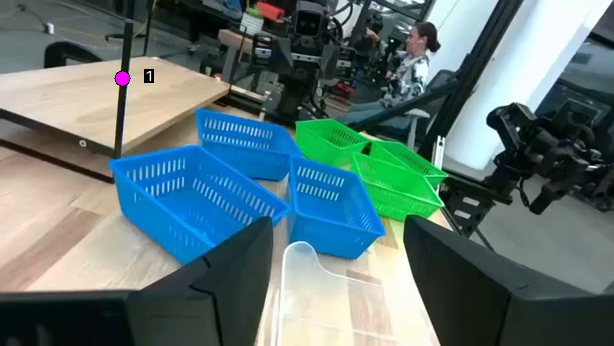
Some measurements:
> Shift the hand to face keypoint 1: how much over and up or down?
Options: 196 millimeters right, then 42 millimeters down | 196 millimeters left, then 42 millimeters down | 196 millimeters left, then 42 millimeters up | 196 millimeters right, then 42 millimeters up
196 millimeters left, then 42 millimeters up
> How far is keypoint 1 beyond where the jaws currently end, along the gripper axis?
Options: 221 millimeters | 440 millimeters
221 millimeters
